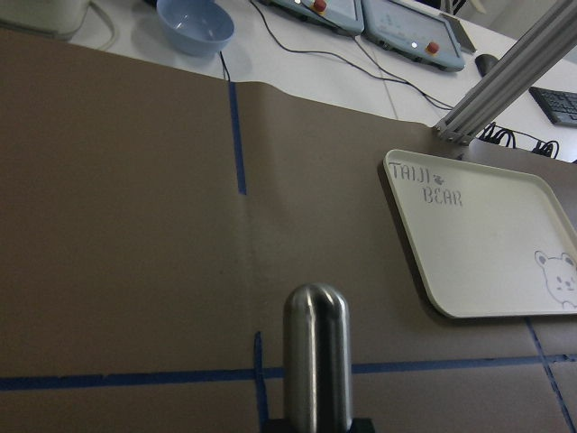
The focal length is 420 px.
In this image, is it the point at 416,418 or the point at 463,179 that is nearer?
the point at 416,418

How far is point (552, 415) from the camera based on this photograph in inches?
20.08

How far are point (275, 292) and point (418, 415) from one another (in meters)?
0.196

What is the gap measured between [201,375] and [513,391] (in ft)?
1.247

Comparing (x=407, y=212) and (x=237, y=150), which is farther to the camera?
(x=407, y=212)

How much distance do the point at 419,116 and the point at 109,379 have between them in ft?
2.718

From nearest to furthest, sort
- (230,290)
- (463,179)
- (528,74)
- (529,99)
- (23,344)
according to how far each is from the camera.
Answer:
(23,344)
(230,290)
(528,74)
(463,179)
(529,99)

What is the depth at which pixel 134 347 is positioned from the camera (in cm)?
35.8

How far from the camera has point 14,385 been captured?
31.1cm

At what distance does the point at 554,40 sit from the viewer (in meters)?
0.570

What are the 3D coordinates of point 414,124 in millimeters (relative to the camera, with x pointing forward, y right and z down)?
(711, 212, -159)

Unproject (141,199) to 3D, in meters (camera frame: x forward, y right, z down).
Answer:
(0.432, -0.152, -0.020)

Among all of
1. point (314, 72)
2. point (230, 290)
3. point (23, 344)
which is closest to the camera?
point (23, 344)

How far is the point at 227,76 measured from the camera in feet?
2.483

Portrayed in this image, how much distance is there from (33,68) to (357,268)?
43.1 cm

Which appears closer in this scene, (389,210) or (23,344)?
(23,344)

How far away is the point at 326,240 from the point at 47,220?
29.4 centimetres

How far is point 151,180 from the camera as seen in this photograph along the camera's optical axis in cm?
44.9

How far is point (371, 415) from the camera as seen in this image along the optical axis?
0.414 metres

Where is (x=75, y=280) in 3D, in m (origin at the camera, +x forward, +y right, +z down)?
(0.366, -0.187, 0.053)

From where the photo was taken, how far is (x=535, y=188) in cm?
76.8

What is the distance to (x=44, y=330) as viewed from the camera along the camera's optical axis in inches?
13.28

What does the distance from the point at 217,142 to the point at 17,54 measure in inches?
9.34
